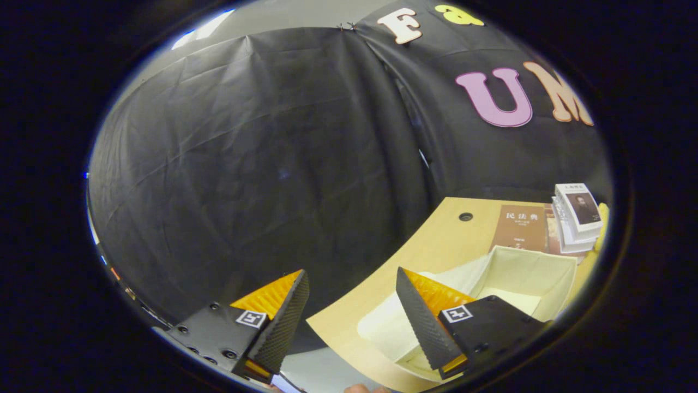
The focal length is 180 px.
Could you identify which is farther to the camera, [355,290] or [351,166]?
[351,166]

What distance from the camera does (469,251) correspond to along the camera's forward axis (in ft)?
1.349

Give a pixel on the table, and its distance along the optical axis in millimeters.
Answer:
(431, 245), 508 millimeters

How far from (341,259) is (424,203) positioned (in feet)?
1.658

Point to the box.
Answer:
(537,273)

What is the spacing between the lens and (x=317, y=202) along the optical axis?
586mm

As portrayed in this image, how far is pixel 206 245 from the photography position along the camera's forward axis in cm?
38.6

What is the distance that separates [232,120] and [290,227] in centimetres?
44.9

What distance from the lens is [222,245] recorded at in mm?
418

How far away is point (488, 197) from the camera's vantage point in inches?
27.81

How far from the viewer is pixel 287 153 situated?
1.716 feet

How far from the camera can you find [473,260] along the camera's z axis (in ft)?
1.235

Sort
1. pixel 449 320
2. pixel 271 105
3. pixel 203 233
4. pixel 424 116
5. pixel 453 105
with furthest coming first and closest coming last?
pixel 424 116
pixel 453 105
pixel 271 105
pixel 203 233
pixel 449 320

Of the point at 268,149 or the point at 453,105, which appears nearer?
the point at 268,149

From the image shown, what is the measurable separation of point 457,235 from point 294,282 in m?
0.543

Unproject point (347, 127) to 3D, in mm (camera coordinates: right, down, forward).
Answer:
(-23, -337, 640)

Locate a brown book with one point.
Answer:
(519, 226)

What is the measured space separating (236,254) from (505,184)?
3.673 ft

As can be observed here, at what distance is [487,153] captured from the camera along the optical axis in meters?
0.618

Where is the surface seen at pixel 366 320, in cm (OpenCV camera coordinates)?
(2.9, 30.7, 32.7)
